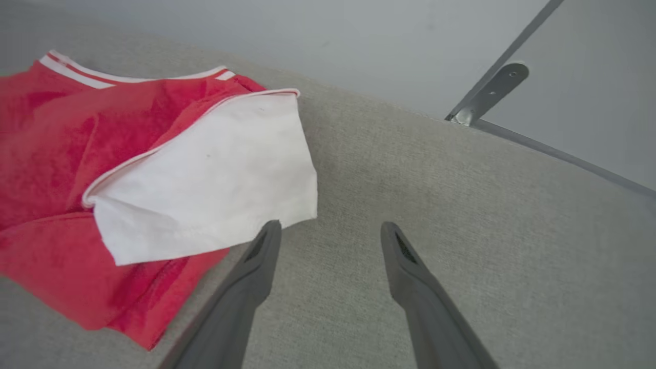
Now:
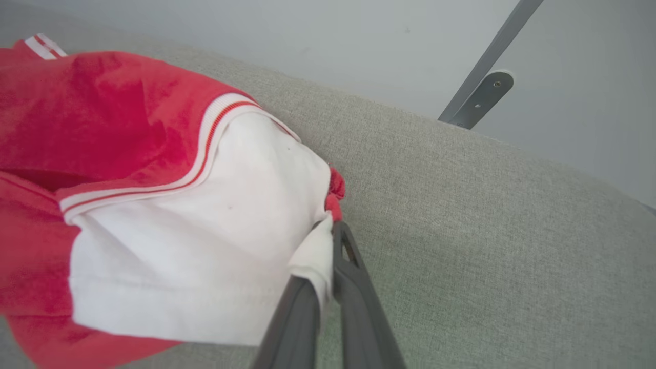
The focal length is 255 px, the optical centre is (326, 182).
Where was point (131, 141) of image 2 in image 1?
hidden
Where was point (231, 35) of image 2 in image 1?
[251, 23]
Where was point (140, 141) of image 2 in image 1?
hidden
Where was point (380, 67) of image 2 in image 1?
[400, 56]
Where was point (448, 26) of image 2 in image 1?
[472, 21]
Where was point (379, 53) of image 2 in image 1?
[400, 44]
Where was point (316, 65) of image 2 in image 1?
[336, 54]
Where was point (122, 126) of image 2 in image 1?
hidden
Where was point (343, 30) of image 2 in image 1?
[366, 21]
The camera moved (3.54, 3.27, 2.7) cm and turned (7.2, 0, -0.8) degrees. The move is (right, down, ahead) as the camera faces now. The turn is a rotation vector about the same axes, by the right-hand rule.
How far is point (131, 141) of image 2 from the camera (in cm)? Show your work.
Same point in image 1: hidden, so can't triangulate
Estimated depth ≈ 16.3 cm
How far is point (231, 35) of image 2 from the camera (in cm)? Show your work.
Same point in image 1: (251, 23)
Lens distortion: small
With the camera's turn undone = (251, 23) rotated by (-7.2, 0, 0.8) degrees = (258, 64)
Disparity in y = 64 - 35 = 29 px
Pixels from centre = 64 - 182 = -118 px
Depth = (focal length * move down - pixels from centre * move ahead) / disparity = (255 * 3.27 - (-118) * 2.7) / 29 = (833.85 - (-318.6)) / 29 = 1152.45 / 29 = 39.7 cm
